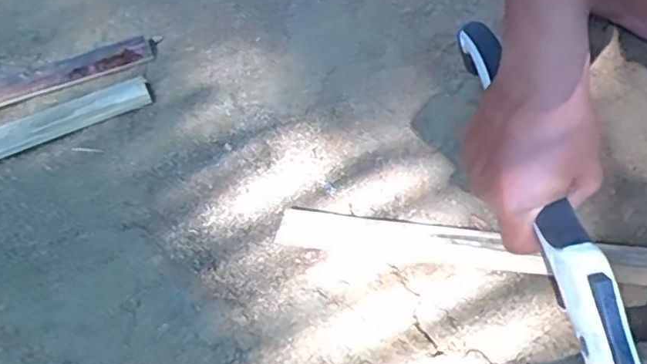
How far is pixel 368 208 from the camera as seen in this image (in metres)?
0.55

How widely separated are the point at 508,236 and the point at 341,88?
0.29 meters

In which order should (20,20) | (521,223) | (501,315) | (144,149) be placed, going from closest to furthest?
(521,223)
(501,315)
(144,149)
(20,20)

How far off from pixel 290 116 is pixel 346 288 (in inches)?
7.75

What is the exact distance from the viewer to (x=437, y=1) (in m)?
0.70

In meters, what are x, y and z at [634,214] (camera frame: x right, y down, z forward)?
(0.284, 0.030, 0.525)

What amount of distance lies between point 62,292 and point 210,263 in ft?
0.38

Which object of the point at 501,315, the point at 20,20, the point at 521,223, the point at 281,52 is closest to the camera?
the point at 521,223

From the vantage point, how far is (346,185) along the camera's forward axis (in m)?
0.57

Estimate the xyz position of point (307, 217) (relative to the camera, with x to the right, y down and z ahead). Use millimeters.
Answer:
(-13, 32, 539)

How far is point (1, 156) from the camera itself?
60.6 cm

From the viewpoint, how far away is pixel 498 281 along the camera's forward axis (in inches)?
19.11

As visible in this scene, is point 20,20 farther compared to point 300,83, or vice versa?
point 20,20

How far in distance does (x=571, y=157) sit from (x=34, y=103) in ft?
1.76

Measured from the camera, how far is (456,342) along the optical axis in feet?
1.52

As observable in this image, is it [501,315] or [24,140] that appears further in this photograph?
[24,140]

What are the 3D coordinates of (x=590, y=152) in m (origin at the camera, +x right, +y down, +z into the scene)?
(0.168, -0.019, 0.364)

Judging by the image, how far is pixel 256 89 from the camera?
24.48 inches

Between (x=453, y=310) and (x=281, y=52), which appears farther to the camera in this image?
(x=281, y=52)

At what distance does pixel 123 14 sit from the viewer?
2.394 ft

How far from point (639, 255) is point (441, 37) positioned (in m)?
0.32

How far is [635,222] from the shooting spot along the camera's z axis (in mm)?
520

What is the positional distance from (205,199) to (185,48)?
20.9 cm
